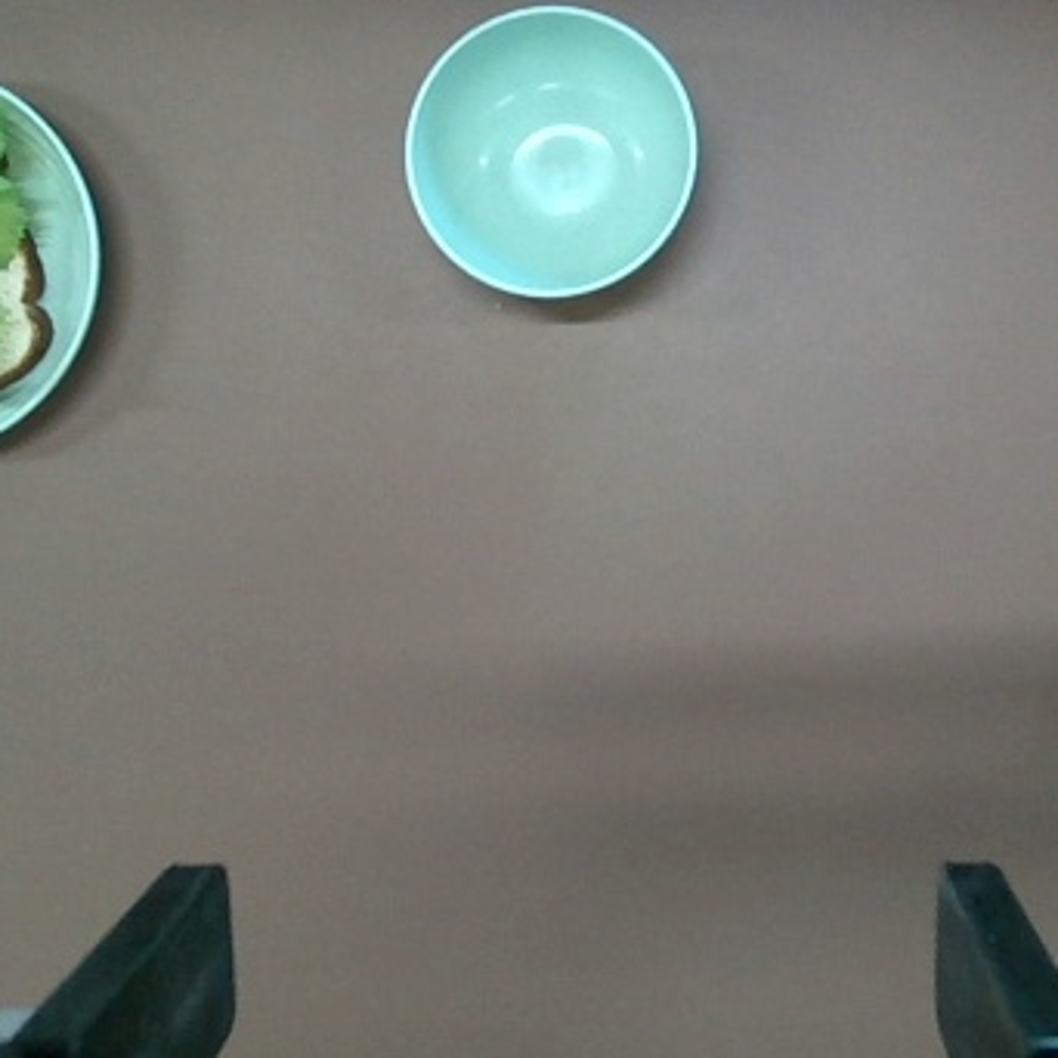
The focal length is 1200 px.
**For the mint-green bowl seen at x=552, y=146, is its width over 9 inches?**
No.

**Estimate depth: the mint-green bowl seen at x=552, y=146. [inches]**
23.2

